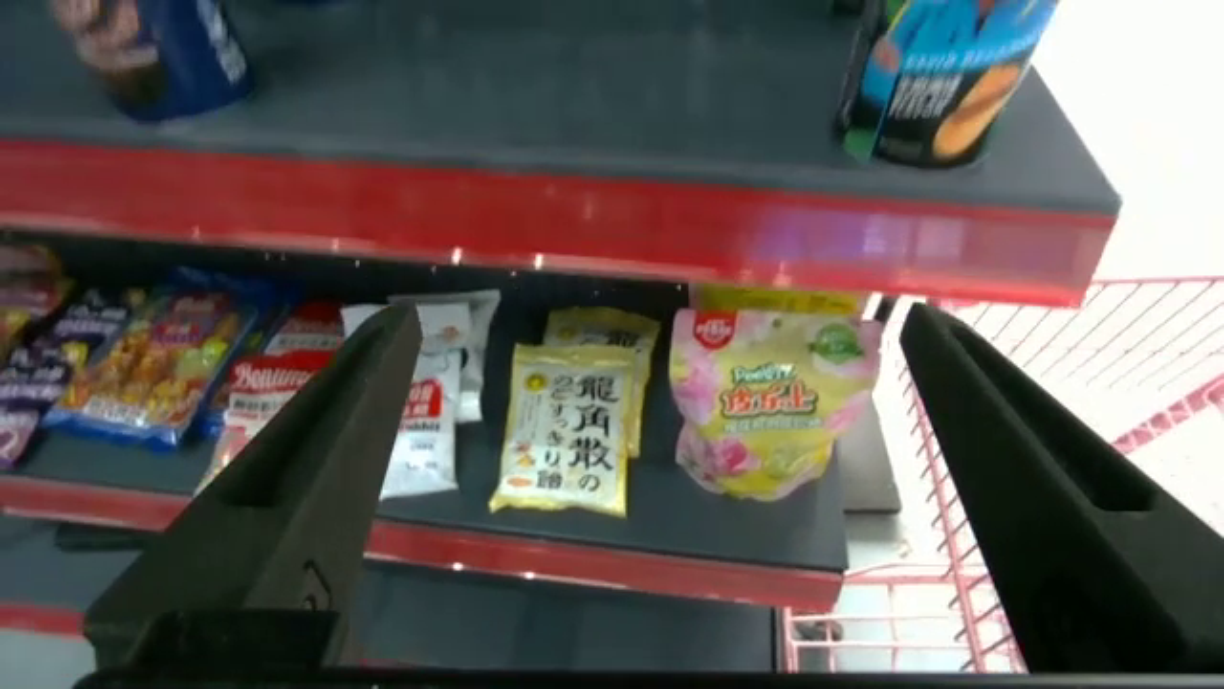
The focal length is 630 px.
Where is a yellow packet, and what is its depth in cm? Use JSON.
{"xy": [570, 381], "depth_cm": 67.2}
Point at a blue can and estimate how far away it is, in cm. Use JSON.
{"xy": [159, 48], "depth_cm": 26.6}
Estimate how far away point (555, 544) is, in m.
0.597
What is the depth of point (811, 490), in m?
0.637
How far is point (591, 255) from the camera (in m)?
0.276
